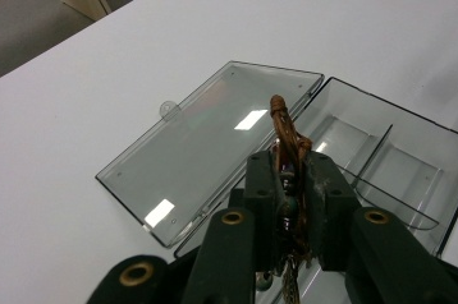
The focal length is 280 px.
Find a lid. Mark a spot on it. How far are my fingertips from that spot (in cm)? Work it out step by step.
Where the fingertips would meet: pixel (290, 169), depth ≈ 11.2 cm
Lid: pixel (211, 144), depth ≈ 26.1 cm
Ahead = object depth - fingertip depth = 26.1 - 11.2 = 14.9 cm
Right of the fingertips ≈ -5.9 cm
Down from the fingertips ≈ -1.4 cm
Distance = √(ahead² + right² + down²) = √(14.9² + (-5.9)² + (-1.4)²) = 16.1 cm
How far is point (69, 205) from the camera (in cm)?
23.8
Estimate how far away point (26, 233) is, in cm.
22.7
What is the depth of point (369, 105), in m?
0.226
